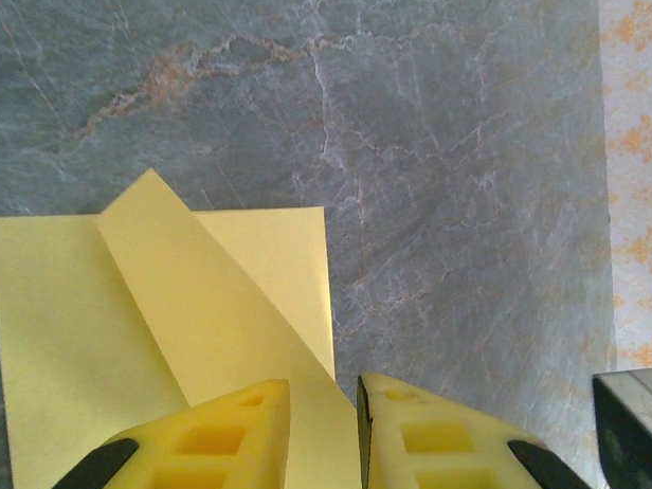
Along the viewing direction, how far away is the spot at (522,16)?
Roughly 317 millimetres from the viewpoint.
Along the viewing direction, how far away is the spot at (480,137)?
Roughly 257 millimetres from the viewpoint.
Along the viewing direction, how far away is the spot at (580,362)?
Roughly 409 millimetres from the viewpoint.
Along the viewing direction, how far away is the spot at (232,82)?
Roughly 130 millimetres from the viewpoint.
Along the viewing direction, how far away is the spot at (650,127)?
Roughly 524 millimetres from the viewpoint.
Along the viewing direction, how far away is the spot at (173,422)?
Roughly 71 millimetres from the viewpoint.
